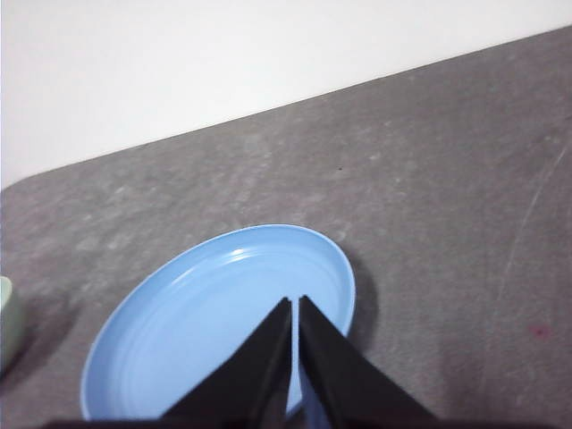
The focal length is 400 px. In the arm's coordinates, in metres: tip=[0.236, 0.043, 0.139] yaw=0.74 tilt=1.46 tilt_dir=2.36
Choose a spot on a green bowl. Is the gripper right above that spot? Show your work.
Green bowl: at (5, 324)
Where the gripper would land: below the picture
Offset right in the picture ~ -0.284 m
Offset up in the picture ~ 0.161 m
Picture right, in the arm's axes = (cos(yaw), sin(yaw)) = (cos(0.74), sin(0.74)) = (0.738, 0.674)
Picture up, in the arm's axes = (-sin(yaw), cos(yaw)) = (-0.674, 0.738)
Move = offset right * picture right + offset up * picture up = -0.284 * (0.738, 0.674) + 0.161 * (-0.674, 0.738) = (-0.318, -0.073) m
Target = tip + move = (0.236, 0.043) + (-0.318, -0.073) = (-0.082, -0.030) m
Distance to move = sqrt((-0.318)**2 + (-0.073)**2) = 0.326 m
Lined up (within 0.02 m)? 0.326 >= 0.02, so no
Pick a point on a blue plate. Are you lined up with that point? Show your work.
Blue plate: at (197, 323)
Where the gripper would land: below the picture
Offset right in the picture ~ -0.125 m
Offset up in the picture ~ 0.147 m
Picture right, in the arm's axes = (cos(yaw), sin(yaw)) = (cos(0.74), sin(0.74)) = (0.738, 0.674)
Picture up, in the arm's axes = (-sin(yaw), cos(yaw)) = (-0.674, 0.738)
Move = offset right * picture right + offset up * picture up = -0.125 * (0.738, 0.674) + 0.147 * (-0.674, 0.738) = (-0.191, 0.024) m
Target = tip + move = (0.236, 0.043) + (-0.191, 0.024) = (0.045, 0.067) m
Distance to move = sqrt((-0.191)**2 + 0.024**2) = 0.193 m
Lined up (within 0.02 m)? 0.193 >= 0.02, so no
